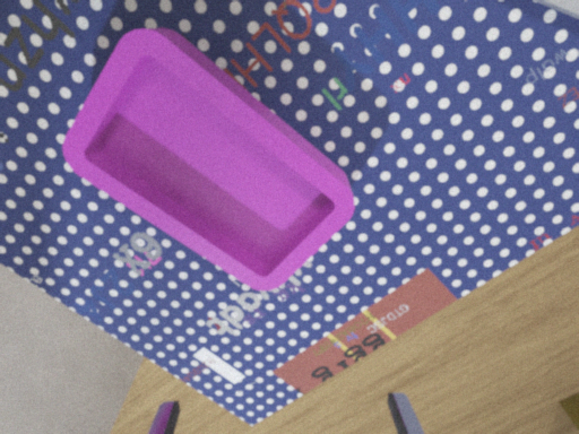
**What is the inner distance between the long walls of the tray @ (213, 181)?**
5.5 centimetres

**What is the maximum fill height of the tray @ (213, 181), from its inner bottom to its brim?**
1.3 centimetres

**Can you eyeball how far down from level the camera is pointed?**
63°

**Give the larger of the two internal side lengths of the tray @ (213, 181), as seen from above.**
10.1 centimetres

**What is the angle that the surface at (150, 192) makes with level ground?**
88°

